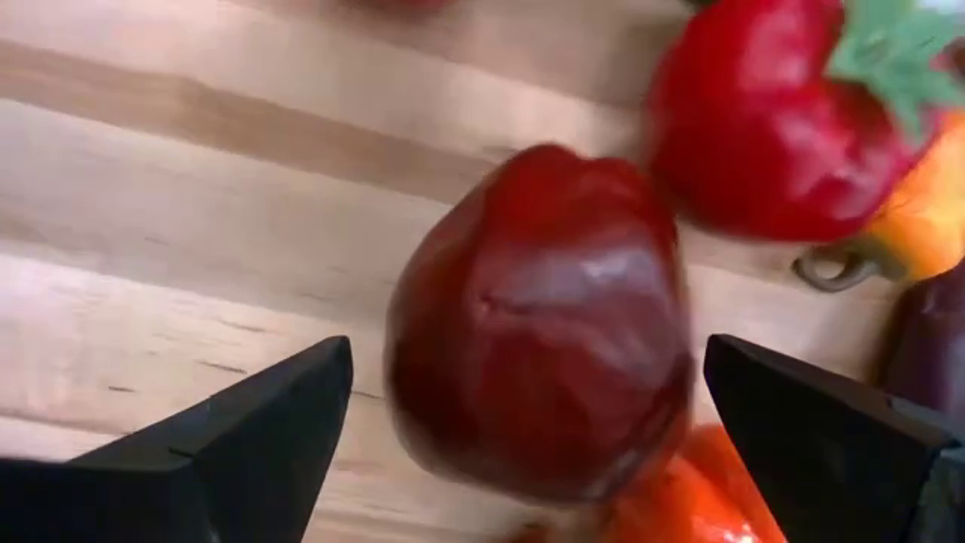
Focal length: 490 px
Q1. Loading items starting from the right side of the image, is the red pepper at [762, 112] loaded before or after the dark red apple at [539, 326]?
A1. Before

Q2. In which direction, rightward or leftward from the camera, would a sideways sweep of the red pepper at [762, 112] bring it into contact with the dark red apple at [539, 326]?
A2. Leftward

